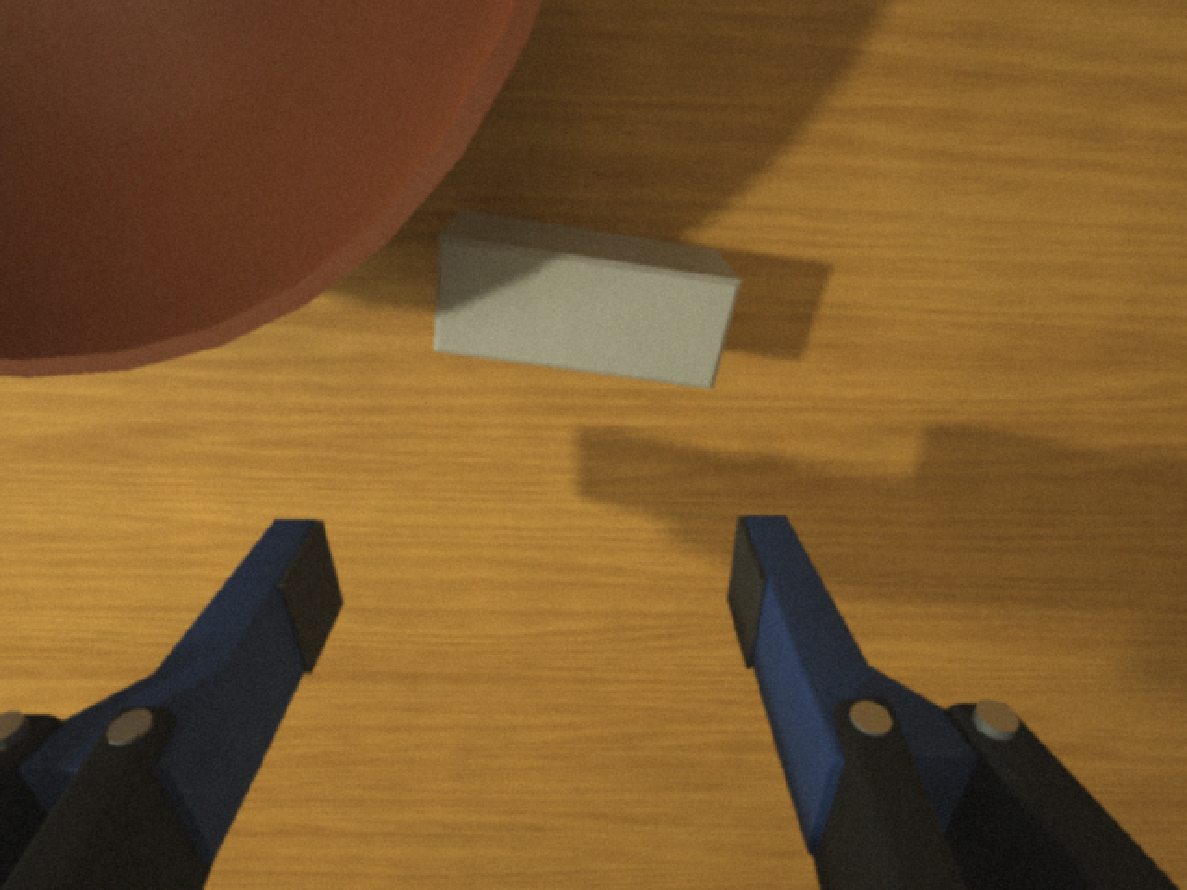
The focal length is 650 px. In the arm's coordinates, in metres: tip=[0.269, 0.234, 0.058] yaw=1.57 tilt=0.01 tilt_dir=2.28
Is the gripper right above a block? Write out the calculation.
Block: at (581, 299)
Going straight down, the gripper lands at: (547, 416)
Offset right in the image ≈ 0.009 m
Offset up in the image ≈ 0.041 m
Image right, in the arm's axes = (cos(yaw), sin(yaw)) = (cos(1.57), sin(1.57)) = (0.001, 1.000)
Image up, in the arm's axes = (-sin(yaw), cos(yaw)) = (-1.000, 0.001)
Move = offset right × image right + offset up × image up = 0.009 × (0.001, 1.000) + 0.041 × (-1.000, 0.001) = (-0.041, 0.009) m
Target = tip + move = (0.269, 0.234) + (-0.041, 0.009) = (0.228, 0.243) m
Length of the move = √((-0.041)² + 0.009²) = 0.042 m
Lined up (within 0.02 m)? 0.042 ≥ 0.02, so no
